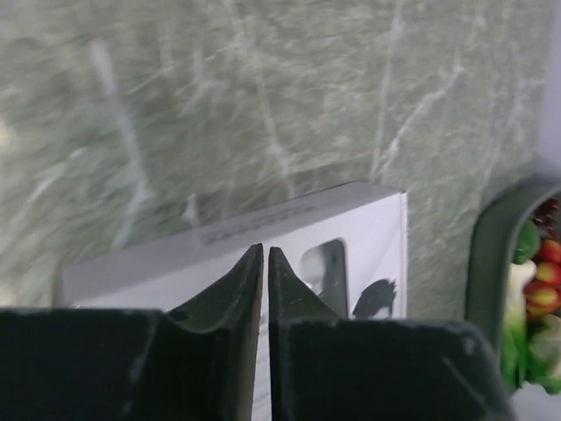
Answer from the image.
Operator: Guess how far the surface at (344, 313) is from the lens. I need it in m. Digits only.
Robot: 0.289
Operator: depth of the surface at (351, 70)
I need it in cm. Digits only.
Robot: 31.7
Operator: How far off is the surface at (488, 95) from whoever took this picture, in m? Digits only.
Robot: 0.459
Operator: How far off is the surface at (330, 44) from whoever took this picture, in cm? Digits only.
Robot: 29.9
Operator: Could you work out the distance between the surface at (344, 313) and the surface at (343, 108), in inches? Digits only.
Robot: 7.3
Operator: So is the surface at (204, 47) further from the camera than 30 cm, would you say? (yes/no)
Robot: No.
